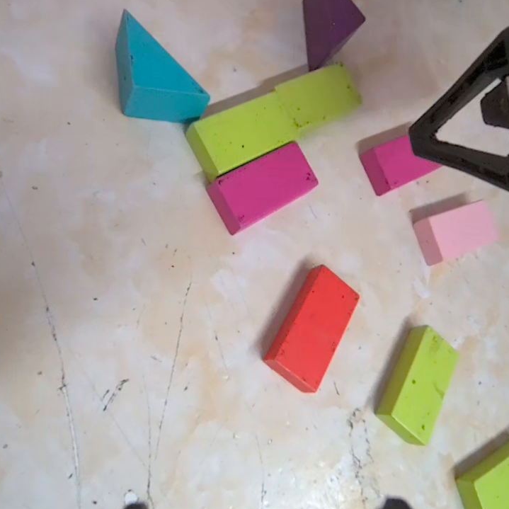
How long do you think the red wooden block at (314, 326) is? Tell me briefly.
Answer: Probably 6.1 cm.
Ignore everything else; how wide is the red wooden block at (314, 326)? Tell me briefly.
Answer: Somewhere near 3.3 cm.
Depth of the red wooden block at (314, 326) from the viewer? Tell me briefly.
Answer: 25.9 cm from the camera.
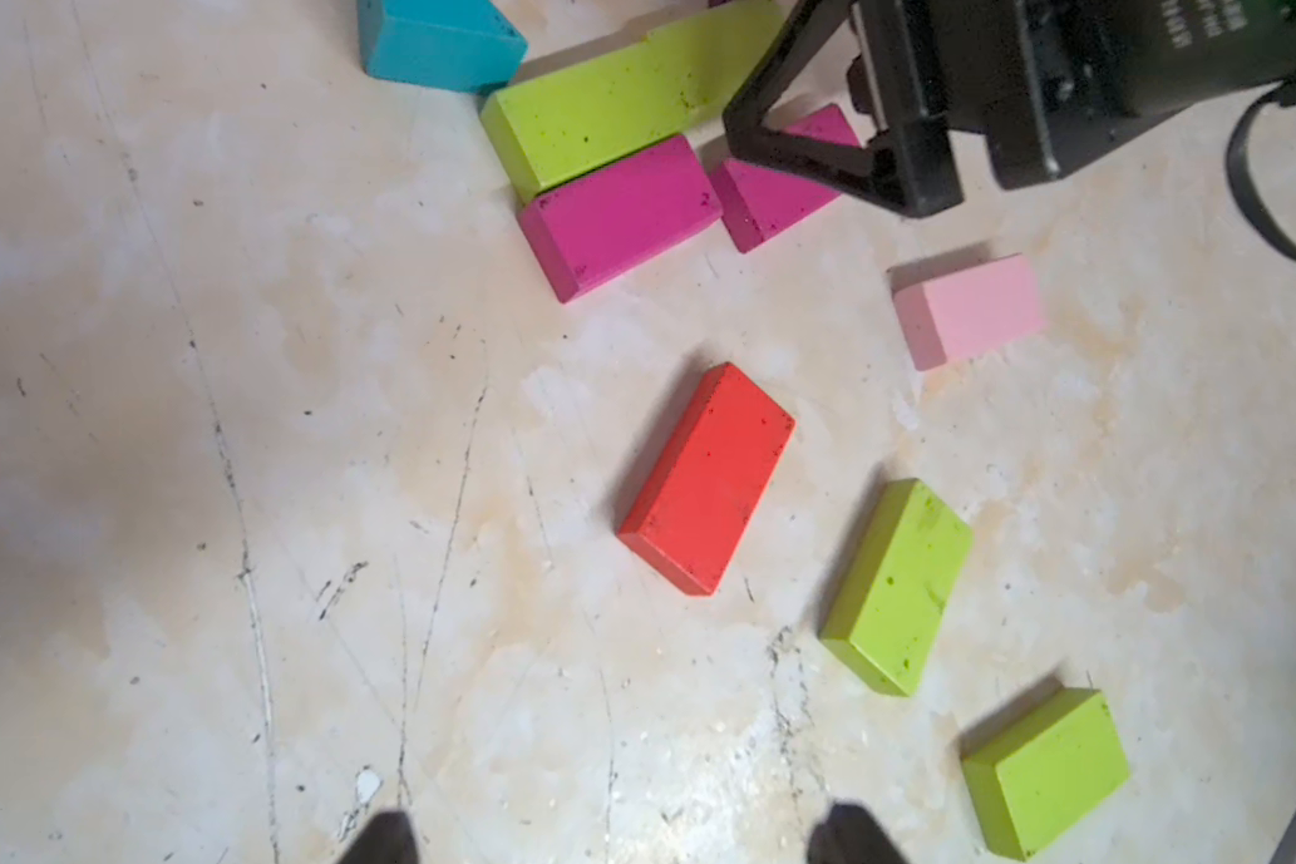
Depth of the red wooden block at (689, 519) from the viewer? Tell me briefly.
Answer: 24.3 cm from the camera.
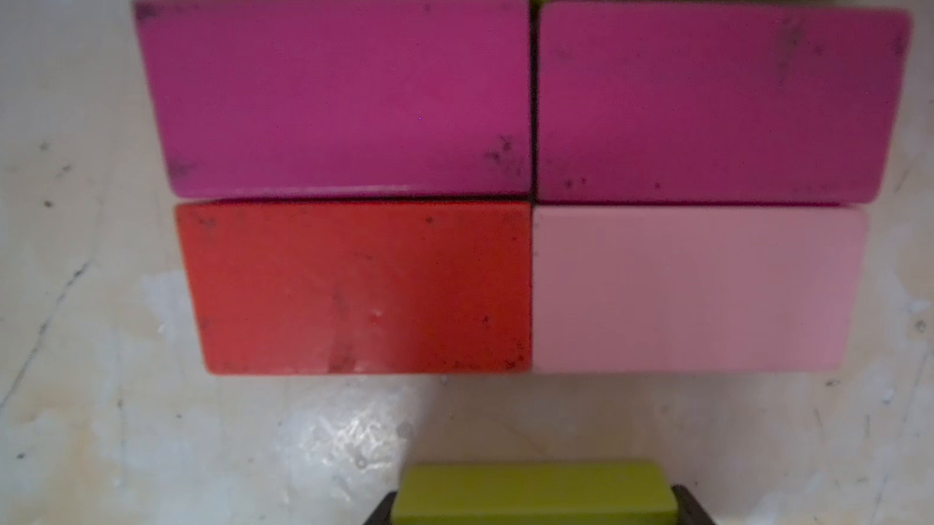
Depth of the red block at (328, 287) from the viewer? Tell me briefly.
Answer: 7.1 cm from the camera.
